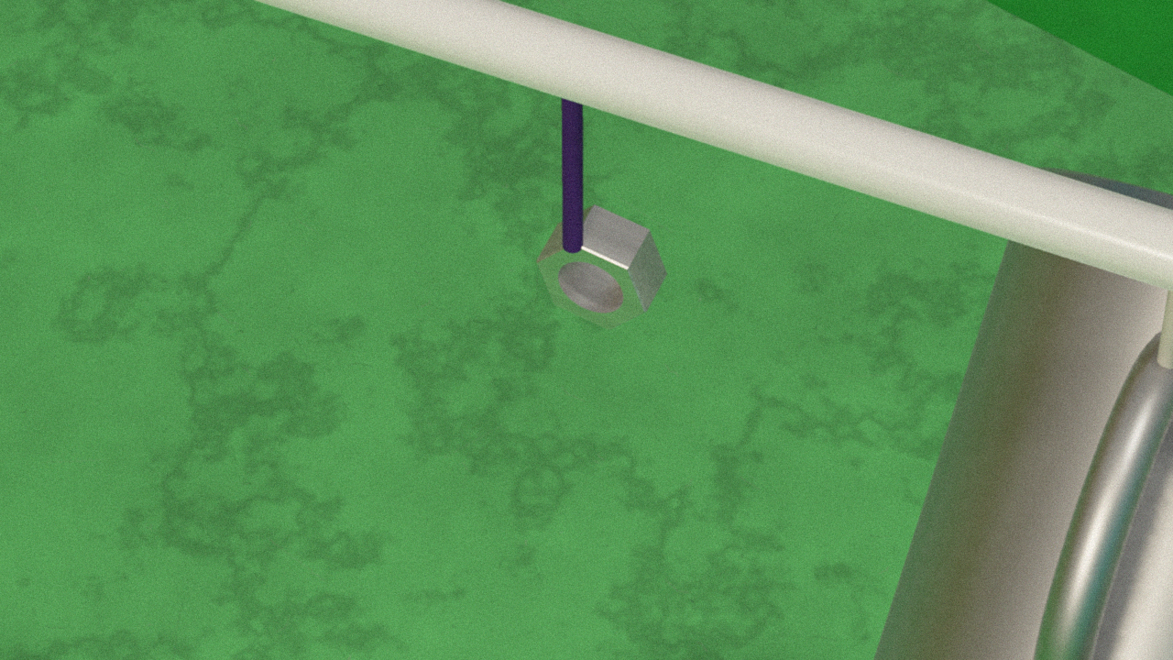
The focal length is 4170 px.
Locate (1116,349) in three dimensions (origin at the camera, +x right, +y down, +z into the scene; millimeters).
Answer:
(93, 3, 735)

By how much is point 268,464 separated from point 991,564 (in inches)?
16.75

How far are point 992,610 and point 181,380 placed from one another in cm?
45.6

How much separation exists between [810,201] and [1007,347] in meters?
0.45

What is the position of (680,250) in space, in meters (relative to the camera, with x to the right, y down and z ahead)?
(0.027, -0.023, 1.194)

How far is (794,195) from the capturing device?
1.21 meters

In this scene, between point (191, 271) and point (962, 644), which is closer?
point (962, 644)

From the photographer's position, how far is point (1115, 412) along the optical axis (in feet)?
2.31

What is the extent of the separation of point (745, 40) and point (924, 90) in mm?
56

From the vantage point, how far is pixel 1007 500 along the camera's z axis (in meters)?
0.75

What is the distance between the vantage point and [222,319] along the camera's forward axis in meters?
1.18

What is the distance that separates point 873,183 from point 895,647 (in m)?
0.11

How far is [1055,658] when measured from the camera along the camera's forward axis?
0.71m

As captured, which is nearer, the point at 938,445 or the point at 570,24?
the point at 570,24

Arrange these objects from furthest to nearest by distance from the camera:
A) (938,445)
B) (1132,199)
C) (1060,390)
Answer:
(938,445) → (1060,390) → (1132,199)

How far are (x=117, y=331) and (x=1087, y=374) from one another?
489 mm

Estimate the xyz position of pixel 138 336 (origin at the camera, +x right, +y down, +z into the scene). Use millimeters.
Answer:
(-126, 2, 1173)

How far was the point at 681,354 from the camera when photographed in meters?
1.17

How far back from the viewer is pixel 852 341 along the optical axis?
1.17 m

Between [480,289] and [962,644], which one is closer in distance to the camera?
[962,644]

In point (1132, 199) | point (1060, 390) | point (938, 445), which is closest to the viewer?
point (1132, 199)

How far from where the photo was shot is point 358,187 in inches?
47.64

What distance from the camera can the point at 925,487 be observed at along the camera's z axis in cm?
113.8
